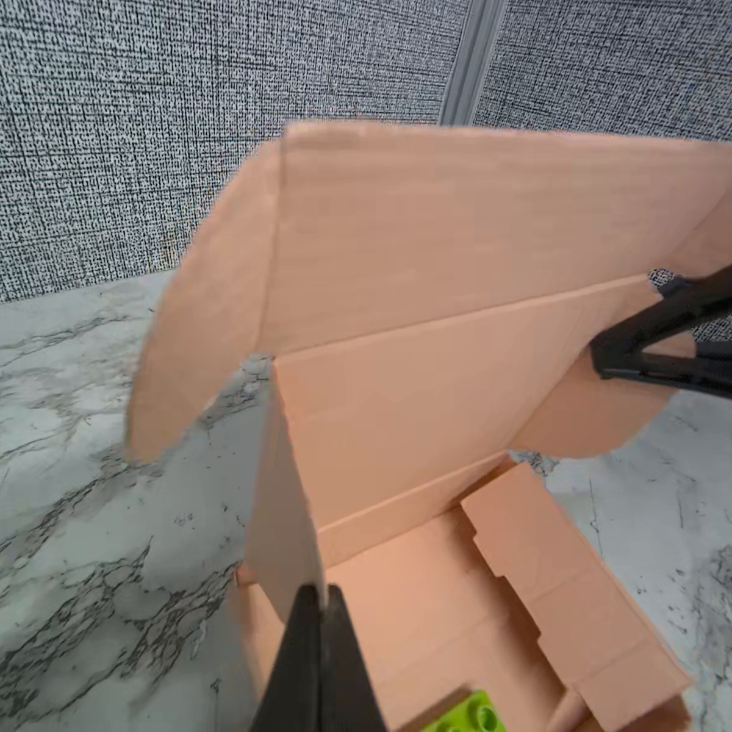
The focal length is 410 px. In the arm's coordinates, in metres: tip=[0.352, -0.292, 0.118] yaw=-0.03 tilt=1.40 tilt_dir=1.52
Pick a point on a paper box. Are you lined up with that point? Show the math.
Paper box: pixel (426, 263)
Where the gripper would land if it went straight down: (312, 612)
Gap right in the image ≈ 0.017 m
Gap up in the image ≈ 0.038 m
Image right, in the arm's axes = (cos(yaw), sin(yaw)) = (cos(-0.03), sin(-0.03)) = (1.000, -0.030)
Image up, in the arm's axes = (-sin(yaw), cos(yaw)) = (0.030, 1.000)
Move = gap right · image right + gap up · image up = 0.017 · (1.000, -0.030) + 0.038 · (0.030, 1.000) = (0.018, 0.037) m
New position = tip + move = (0.352, -0.292) + (0.018, 0.037) = (0.370, -0.255) m
Length of the move = √(0.018² + 0.037²) = 0.041 m
Lined up (within 0.02 m)? 0.041 ≥ 0.02, so no
